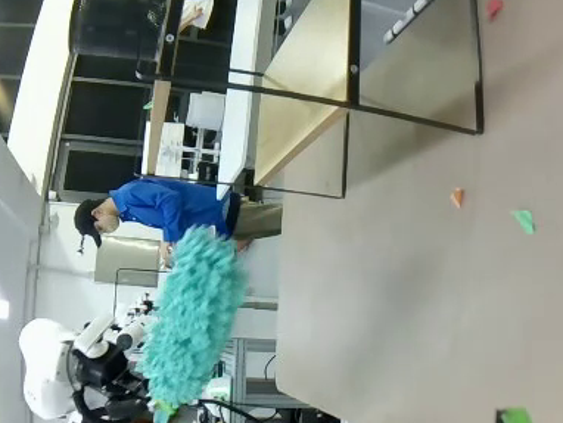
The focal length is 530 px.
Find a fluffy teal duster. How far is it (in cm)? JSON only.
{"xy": [204, 291], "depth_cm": 58.3}
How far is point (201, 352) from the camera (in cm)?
63.8
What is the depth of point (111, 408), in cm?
79.6
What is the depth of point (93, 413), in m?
0.809
